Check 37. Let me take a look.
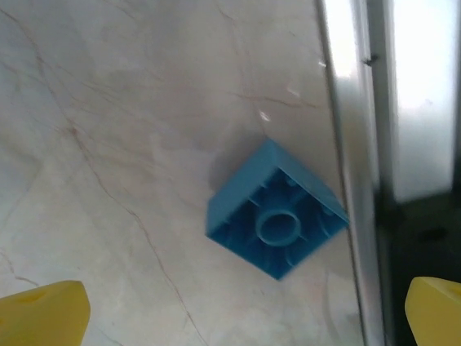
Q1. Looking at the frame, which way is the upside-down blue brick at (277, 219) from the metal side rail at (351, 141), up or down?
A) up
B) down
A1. B

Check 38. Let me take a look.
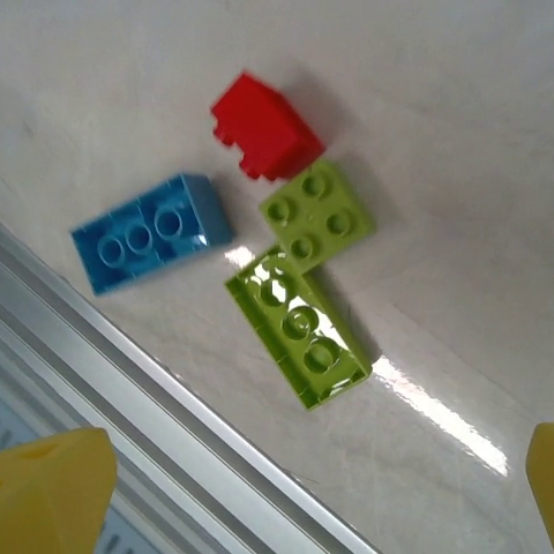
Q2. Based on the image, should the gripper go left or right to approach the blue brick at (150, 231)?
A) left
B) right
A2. A

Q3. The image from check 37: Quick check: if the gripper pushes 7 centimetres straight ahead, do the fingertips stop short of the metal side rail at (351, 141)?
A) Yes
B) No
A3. B

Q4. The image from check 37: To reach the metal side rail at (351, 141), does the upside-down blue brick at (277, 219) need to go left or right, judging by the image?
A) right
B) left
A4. A

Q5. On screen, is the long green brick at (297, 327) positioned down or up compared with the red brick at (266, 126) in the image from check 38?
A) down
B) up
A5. A

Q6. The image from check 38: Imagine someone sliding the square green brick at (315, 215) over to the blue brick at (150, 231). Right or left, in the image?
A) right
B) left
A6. B

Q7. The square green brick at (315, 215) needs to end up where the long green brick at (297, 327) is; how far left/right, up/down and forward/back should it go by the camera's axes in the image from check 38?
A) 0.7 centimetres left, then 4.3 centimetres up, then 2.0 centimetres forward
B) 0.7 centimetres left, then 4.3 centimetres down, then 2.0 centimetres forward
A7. B

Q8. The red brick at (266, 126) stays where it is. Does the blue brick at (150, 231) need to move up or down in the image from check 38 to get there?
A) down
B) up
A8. B

